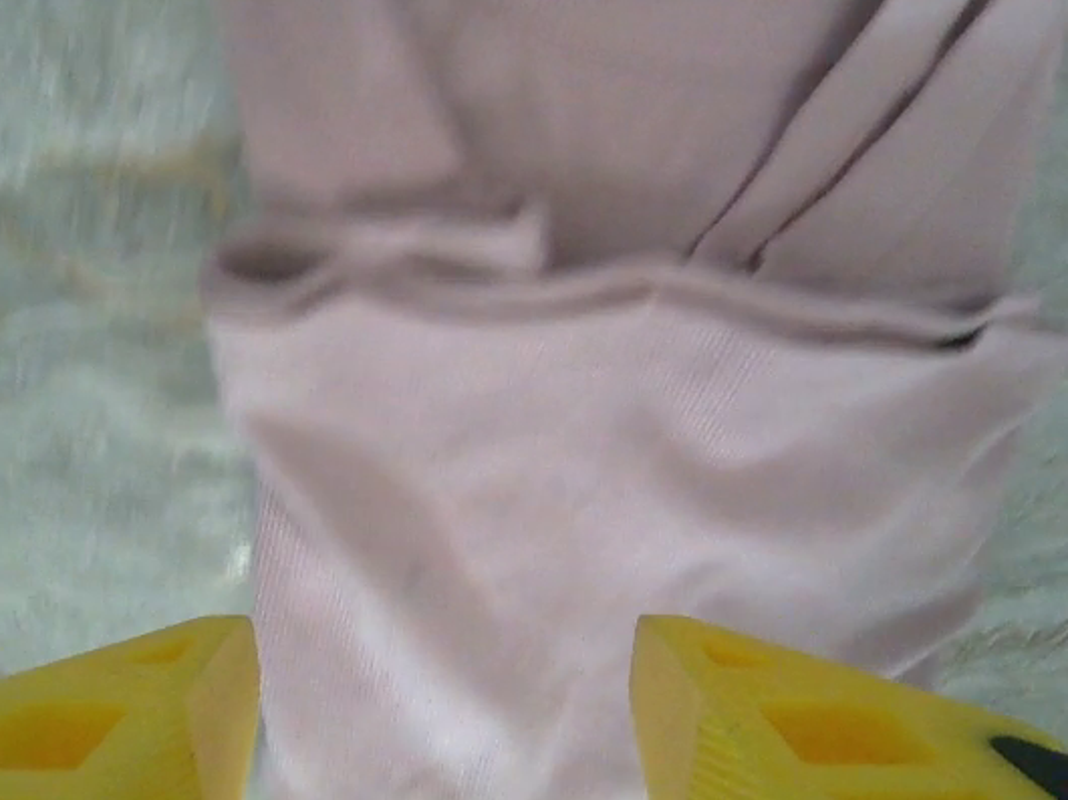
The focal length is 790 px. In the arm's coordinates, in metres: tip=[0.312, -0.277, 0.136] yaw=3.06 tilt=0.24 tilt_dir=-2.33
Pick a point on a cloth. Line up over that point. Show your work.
Cloth: at (613, 311)
Going straight down, the gripper lands at: (376, 381)
Error right in the picture ≈ 0.063 m
Error up in the picture ≈ 0.017 m
Picture right, in the arm's axes = (cos(yaw), sin(yaw)) = (cos(3.06), sin(3.06)) = (-0.997, 0.082)
Picture up, in the arm's axes = (-sin(yaw), cos(yaw)) = (-0.082, -0.997)
Move = error right × picture right + error up × picture up = 0.063 × (-0.997, 0.082) + 0.017 × (-0.082, -0.997) = (-0.064, -0.012) m
Goal = tip + move = (0.312, -0.277) + (-0.064, -0.012) = (0.248, -0.289) m
Distance to move = √((-0.064)² + (-0.012)²) = 0.065 m
Lined up to begin with (within 0.02 m)? 0.065 ≥ 0.02, so no
